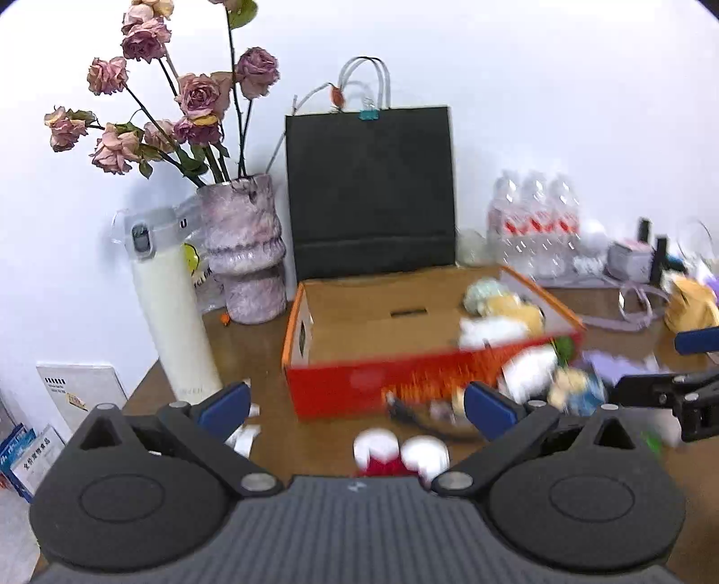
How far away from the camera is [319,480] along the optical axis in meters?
0.060

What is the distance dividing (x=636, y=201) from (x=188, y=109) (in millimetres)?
928

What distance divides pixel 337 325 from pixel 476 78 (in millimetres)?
519

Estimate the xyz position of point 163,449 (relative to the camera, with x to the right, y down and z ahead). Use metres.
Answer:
(-0.056, 0.042, 0.078)

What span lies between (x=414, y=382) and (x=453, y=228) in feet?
0.913

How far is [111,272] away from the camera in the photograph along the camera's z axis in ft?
2.038

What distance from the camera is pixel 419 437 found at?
0.302m

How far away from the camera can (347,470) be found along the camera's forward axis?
0.898ft

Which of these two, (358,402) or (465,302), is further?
(465,302)

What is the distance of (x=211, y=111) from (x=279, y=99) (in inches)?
8.16

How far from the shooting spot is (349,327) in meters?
0.519

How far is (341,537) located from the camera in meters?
0.045

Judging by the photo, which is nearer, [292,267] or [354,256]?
[354,256]

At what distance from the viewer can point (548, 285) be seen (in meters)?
0.599

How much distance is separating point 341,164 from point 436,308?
0.271 m

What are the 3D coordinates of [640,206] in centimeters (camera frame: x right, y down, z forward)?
(70.3, -23.8, 59.2)

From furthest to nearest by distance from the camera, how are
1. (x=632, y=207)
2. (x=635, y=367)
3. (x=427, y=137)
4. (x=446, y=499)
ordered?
(x=632, y=207), (x=427, y=137), (x=635, y=367), (x=446, y=499)

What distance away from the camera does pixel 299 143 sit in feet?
1.496

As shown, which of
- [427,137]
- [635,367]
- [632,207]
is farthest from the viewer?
[632,207]

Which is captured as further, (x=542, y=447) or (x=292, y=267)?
(x=292, y=267)

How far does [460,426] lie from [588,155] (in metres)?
0.639

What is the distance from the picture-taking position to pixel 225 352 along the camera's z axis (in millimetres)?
477

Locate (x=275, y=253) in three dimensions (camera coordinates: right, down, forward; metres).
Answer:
(-0.133, -0.079, 0.527)
